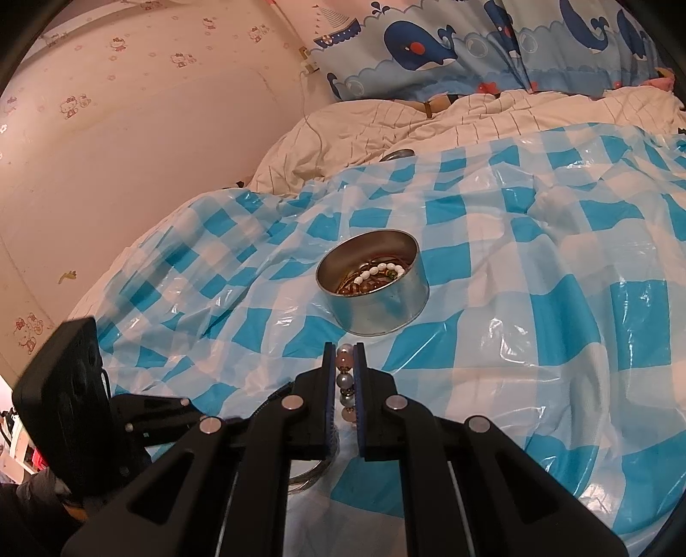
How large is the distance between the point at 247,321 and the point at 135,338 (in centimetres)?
22.6

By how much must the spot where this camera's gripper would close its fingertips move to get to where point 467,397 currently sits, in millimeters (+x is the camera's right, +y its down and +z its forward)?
(74, 31, 9)

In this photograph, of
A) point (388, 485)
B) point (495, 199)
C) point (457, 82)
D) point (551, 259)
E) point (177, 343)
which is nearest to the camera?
point (388, 485)

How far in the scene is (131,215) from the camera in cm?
63.4

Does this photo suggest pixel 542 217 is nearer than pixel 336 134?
Yes

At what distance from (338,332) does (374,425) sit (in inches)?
6.68

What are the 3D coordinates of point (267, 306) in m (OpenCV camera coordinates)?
(-0.095, 0.024, 0.315)

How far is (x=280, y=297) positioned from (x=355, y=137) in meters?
0.730

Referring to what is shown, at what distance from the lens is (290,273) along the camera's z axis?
37.0 centimetres

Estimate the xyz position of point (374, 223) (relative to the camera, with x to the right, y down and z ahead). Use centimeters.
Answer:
(4.3, -9.0, 36.5)

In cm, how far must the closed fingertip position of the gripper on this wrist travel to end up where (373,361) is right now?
7.3

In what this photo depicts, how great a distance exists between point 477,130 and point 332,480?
724 mm

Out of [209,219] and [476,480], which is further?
[209,219]

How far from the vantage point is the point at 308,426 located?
0.233ft

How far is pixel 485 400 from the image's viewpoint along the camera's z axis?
0.130 metres

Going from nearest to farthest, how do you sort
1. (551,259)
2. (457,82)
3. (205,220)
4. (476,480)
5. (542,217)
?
(476,480), (551,259), (542,217), (205,220), (457,82)

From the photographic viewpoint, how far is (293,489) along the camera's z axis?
14.0 cm

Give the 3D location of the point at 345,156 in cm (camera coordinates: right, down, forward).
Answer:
(0.6, -42.7, 78.6)

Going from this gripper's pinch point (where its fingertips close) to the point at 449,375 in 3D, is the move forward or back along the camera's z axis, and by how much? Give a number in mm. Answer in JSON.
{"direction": "forward", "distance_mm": 24}

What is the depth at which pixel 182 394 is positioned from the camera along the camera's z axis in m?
0.262

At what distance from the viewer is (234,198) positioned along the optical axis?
0.534 m

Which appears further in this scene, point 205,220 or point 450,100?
point 450,100

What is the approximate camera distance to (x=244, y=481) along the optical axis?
1.81 inches

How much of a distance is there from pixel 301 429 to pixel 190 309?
421 mm

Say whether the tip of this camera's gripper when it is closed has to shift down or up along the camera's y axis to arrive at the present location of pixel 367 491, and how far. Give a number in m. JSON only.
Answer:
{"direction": "down", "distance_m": 0.084}

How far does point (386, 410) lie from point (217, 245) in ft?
1.669

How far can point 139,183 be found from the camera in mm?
638
